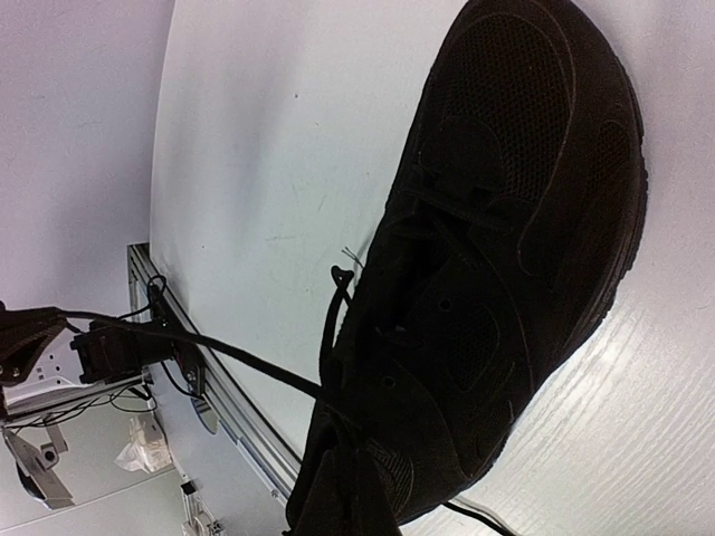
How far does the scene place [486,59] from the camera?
10.7cm

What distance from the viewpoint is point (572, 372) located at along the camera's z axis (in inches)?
6.50

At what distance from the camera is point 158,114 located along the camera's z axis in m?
0.49

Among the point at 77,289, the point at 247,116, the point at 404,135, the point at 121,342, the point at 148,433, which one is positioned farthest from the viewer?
the point at 148,433

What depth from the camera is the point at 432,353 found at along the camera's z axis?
0.392 feet

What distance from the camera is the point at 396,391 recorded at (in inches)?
4.71

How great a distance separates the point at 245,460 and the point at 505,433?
0.41 m

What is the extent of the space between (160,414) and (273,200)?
0.71 m

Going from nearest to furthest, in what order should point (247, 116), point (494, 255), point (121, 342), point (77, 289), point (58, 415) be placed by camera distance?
point (494, 255) → point (247, 116) → point (121, 342) → point (77, 289) → point (58, 415)

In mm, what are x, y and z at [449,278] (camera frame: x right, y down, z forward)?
(31, 3, 118)

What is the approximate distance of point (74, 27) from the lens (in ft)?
1.16

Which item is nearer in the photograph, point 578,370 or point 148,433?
point 578,370

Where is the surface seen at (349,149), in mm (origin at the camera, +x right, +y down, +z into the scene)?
(0, -78, 244)

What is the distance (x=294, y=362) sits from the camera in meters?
0.34

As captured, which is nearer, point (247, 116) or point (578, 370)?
point (578, 370)

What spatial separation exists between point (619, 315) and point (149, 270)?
642mm

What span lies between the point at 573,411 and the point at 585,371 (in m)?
0.02

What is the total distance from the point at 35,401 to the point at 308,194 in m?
0.72

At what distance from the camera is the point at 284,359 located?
0.35 metres

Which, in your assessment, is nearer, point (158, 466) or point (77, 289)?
point (77, 289)

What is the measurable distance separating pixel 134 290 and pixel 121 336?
0.23 meters

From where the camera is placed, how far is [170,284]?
0.55 metres

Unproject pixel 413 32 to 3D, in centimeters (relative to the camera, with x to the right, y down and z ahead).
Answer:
(3.7, -13.5, 19.1)
